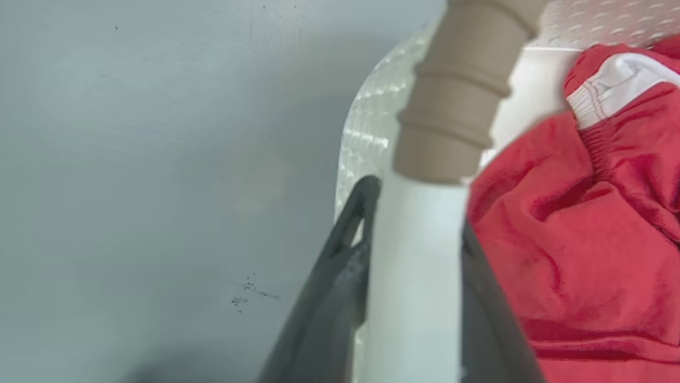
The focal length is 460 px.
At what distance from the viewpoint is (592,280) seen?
0.158 m

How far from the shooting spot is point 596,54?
18.0cm

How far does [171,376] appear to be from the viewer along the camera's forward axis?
0.402m

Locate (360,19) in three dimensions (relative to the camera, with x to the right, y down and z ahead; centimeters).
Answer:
(1.8, -14.2, 37.3)

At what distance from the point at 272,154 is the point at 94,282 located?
0.167 metres

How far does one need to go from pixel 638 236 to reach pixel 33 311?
1.333ft

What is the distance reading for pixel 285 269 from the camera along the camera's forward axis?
424 millimetres

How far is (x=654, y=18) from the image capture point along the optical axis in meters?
0.162

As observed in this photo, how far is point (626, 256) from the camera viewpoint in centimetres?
15.7

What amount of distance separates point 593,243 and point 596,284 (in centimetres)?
1.6

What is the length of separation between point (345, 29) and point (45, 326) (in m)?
0.328

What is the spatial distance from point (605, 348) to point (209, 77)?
32.5 centimetres

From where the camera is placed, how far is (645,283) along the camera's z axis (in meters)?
0.158

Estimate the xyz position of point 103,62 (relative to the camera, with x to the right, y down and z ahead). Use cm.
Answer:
(-17.4, -9.6, 35.3)

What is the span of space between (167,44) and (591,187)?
0.319 meters

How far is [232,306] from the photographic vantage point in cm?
41.3

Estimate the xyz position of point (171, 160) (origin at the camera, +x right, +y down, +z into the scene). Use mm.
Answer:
(-132, -25, 376)

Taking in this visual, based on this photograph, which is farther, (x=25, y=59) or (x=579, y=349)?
(x=25, y=59)

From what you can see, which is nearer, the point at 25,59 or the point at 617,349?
the point at 617,349

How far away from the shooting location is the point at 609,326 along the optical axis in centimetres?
15.9

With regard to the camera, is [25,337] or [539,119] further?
[25,337]
